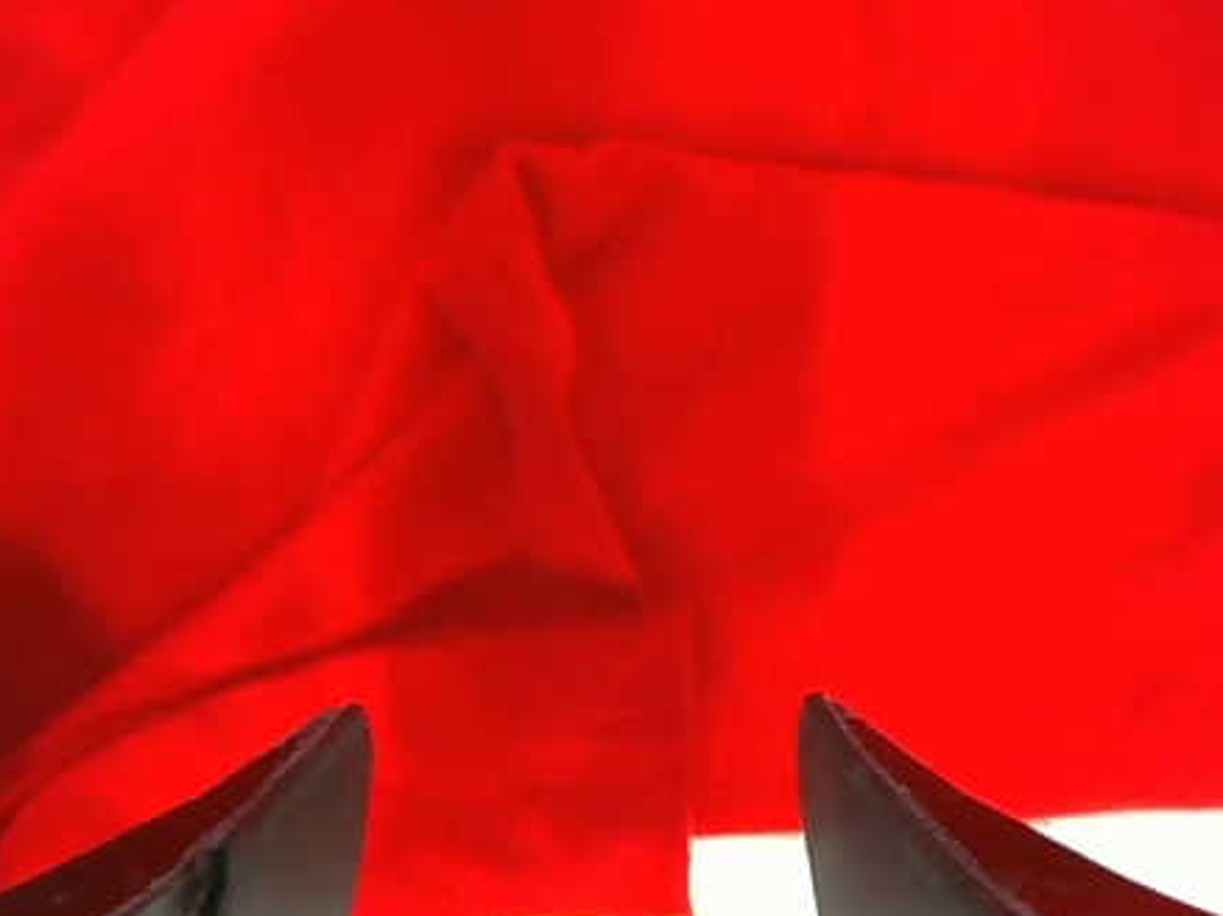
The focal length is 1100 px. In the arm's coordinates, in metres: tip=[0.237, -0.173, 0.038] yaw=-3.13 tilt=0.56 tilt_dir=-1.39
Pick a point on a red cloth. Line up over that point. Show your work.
Red cloth: pixel (559, 344)
Spot straight below the gripper: (597, 664)
Gap right in the image ~ -0.005 m
Gap up in the image ~ 0.050 m
Image right, in the arm's axes = (cos(yaw), sin(yaw)) = (cos(-3.13), sin(-3.13)) = (-1.000, -0.012)
Image up, in the arm's axes = (-sin(yaw), cos(yaw)) = (0.012, -1.000)
Move = gap right * image right + gap up * image up = -0.005 * (-1.000, -0.012) + 0.050 * (0.012, -1.000) = (0.006, -0.050) m
Target = tip + move = (0.237, -0.173) + (0.006, -0.050) = (0.243, -0.223) m
Length of the move = sqrt(0.006**2 + (-0.050)**2) = 0.050 m
Lined up to begin with (within 0.02 m)? 0.050 >= 0.02, so no
